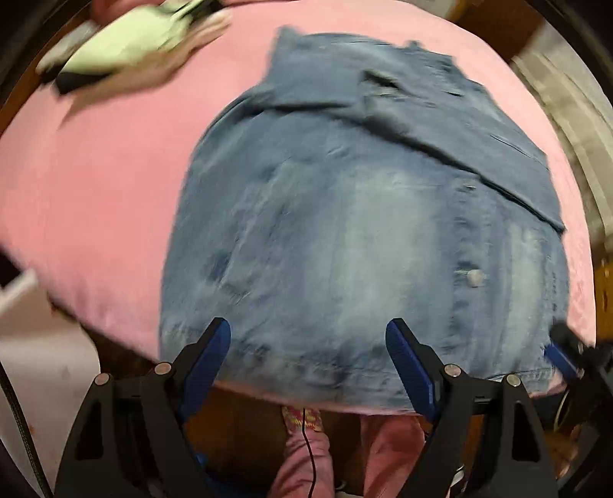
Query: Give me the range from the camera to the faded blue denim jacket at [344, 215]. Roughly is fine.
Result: 15 cm
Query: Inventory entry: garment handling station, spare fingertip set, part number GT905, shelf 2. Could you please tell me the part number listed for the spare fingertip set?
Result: The part number listed is GT905.
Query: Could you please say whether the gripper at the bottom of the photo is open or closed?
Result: It is open.
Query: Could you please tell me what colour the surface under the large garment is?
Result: The surface is pink.
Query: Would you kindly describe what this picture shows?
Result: A blue denim garment lies spread out on a flat surface, with the dark gripper fingers and their blue tips in front of it and a few other cloth items near the top left corner.
